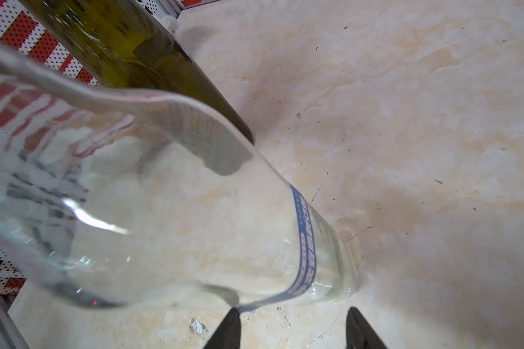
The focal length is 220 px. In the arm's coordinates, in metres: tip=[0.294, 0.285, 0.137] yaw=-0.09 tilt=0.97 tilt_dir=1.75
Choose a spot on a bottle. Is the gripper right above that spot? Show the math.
Bottle: pixel (115, 38)
Going straight down, the gripper lands at: (342, 318)
Error right in the picture: about -0.121 m
Error up in the picture: about 0.174 m
Picture right, in the arm's axes = (cos(yaw), sin(yaw)) = (cos(-0.09), sin(-0.09)) = (0.996, -0.090)
Picture up, in the arm's axes = (-sin(yaw), cos(yaw)) = (0.090, 0.996)
Move = error right * picture right + error up * picture up = -0.121 * (0.996, -0.090) + 0.174 * (0.090, 0.996) = (-0.105, 0.184) m
Target = tip + move = (0.294, 0.285) + (-0.105, 0.184) = (0.189, 0.469) m
Distance to move = sqrt((-0.105)^2 + 0.184^2) = 0.212 m
Lined up (within 0.02 m)? 0.212 >= 0.02, so no
